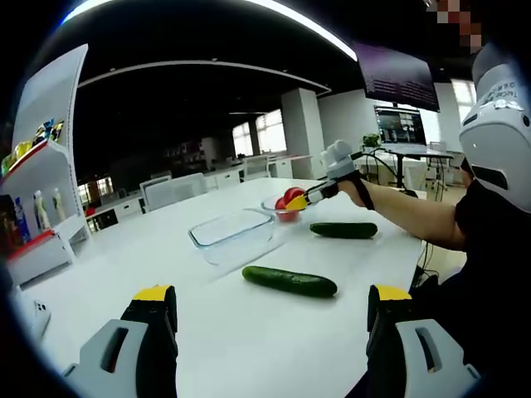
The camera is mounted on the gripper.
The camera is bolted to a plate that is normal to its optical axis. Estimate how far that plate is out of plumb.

Roughly 15 deg.

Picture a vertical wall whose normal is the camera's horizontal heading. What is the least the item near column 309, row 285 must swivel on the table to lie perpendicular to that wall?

Roughly 58 deg.

